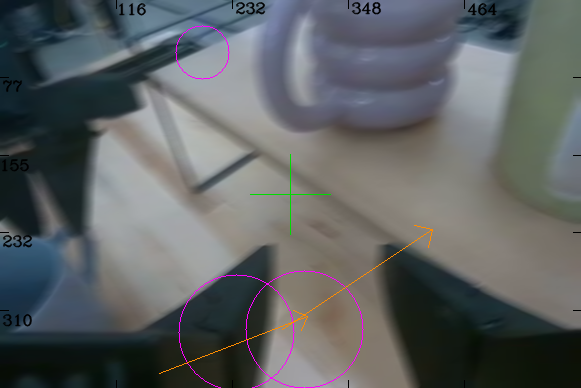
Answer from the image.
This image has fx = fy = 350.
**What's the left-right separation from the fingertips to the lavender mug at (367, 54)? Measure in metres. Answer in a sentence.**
In the left-right direction, the lavender mug at (367, 54) is displaced from the claw by 0.028 m to the right.

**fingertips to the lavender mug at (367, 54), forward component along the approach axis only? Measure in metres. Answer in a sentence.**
Only counting the approach direction, the lavender mug at (367, 54) is forward of the fingertip plane by 0.101 m.

